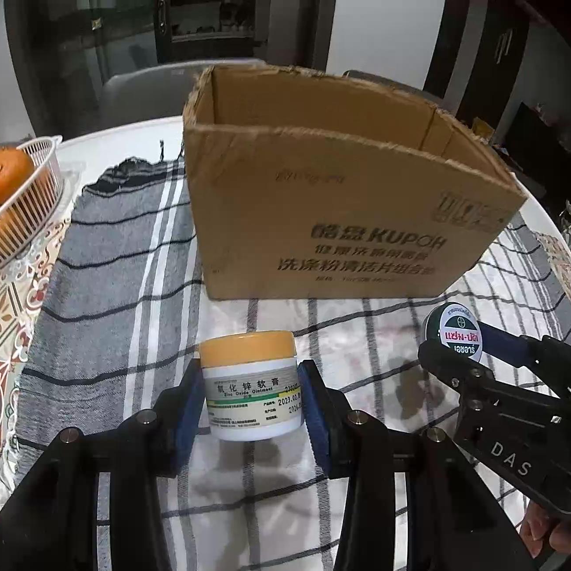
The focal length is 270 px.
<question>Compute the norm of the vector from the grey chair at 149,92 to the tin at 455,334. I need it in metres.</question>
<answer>about 0.614 m</answer>
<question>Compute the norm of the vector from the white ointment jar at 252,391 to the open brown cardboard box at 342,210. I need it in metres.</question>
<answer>about 0.101 m</answer>
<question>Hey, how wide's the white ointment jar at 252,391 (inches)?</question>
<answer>about 1.4 in</answer>
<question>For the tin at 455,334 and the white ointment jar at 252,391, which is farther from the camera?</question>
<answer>the tin</answer>
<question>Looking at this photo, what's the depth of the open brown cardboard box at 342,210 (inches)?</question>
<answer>about 5.2 in</answer>
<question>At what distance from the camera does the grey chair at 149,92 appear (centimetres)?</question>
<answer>about 40.1 cm</answer>
